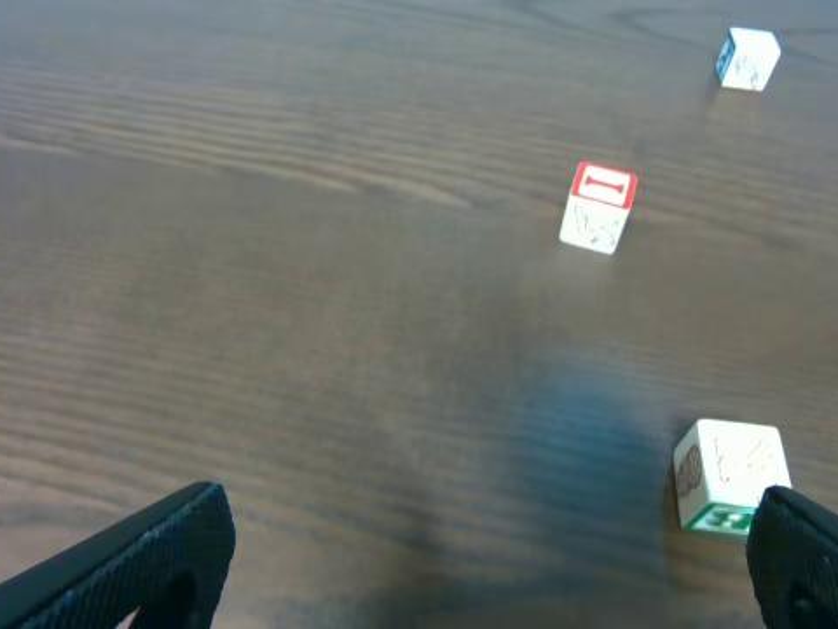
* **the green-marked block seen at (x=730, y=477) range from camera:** 19.2 cm.
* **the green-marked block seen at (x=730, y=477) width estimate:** 4.1 cm.
